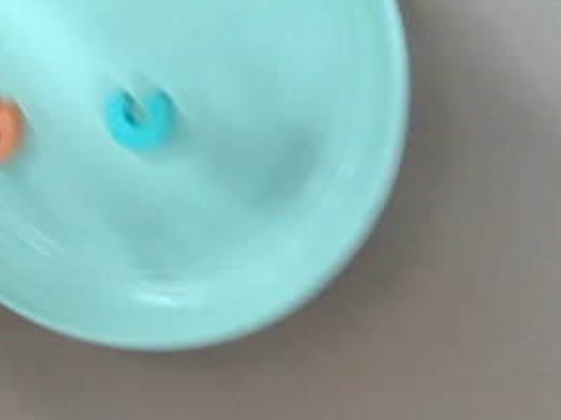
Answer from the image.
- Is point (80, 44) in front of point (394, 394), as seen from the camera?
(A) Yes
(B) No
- A
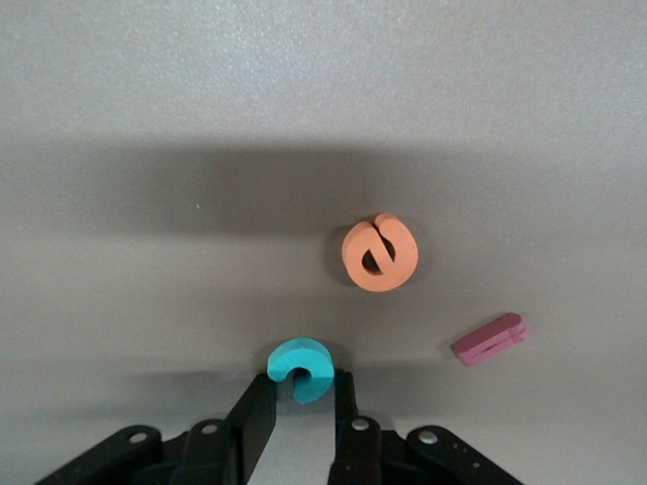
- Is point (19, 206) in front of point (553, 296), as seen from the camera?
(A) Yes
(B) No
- A
